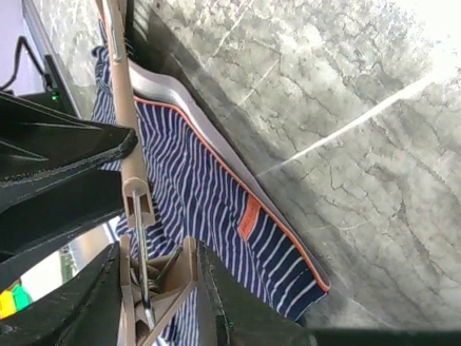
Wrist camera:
1. With a barrier placed midway between the orange label @ (247, 223) and the metal clip @ (172, 273), which side of it in the image, left or right, would the arm reach to grab the orange label @ (247, 223)?
Right
2. If a point cloud filter discards everything nearer than a cutoff distance, which of the orange label @ (247, 223) or the metal clip @ (172, 273) could survive while the other is cut?
The orange label
3. To guard the metal clip @ (172, 273) against a sideways collision with the orange label @ (247, 223), on which side of the metal clip @ (172, 273) should a bumper go, right or left?
Right
4. By the rule that equal-sized things look smaller with distance, which of two equal-sized objects at these positions would seem smallest, the metal clip @ (172, 273) or the orange label @ (247, 223)?
The orange label
